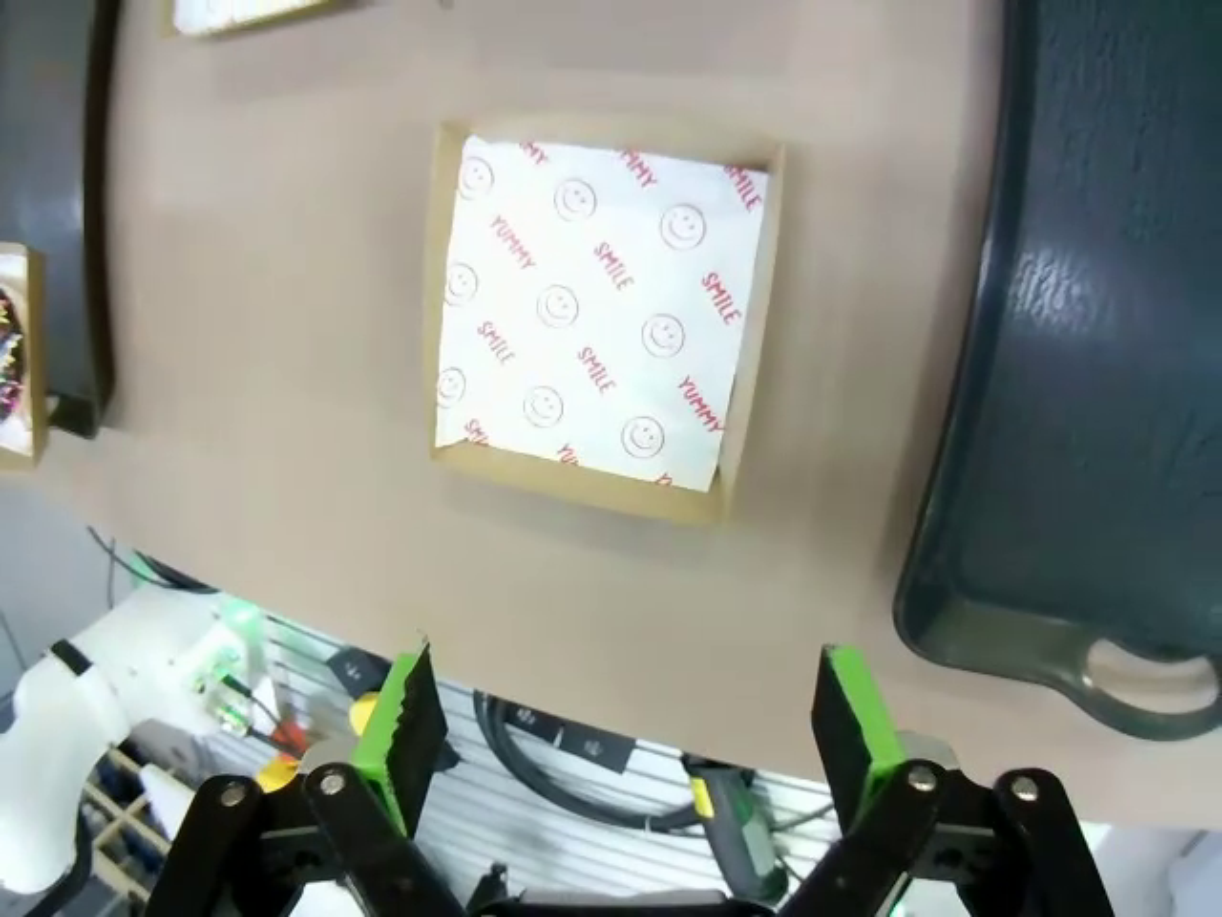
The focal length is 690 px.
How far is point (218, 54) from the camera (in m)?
0.28
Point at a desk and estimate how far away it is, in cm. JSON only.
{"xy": [289, 287], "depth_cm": 31.2}
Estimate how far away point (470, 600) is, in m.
0.35
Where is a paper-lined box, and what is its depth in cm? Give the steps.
Pixel: (606, 321)
Endpoints: (564, 497), (617, 117)
Size in pixels = sqrt((617 - 564)^2 + (497 - 117)^2) = 384 px
Physical size ≈ 15.3 cm
Distance = focal length * physical size / size in pixels = 690 * 15.3 / 384 = 27.5 cm
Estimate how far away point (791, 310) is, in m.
0.25
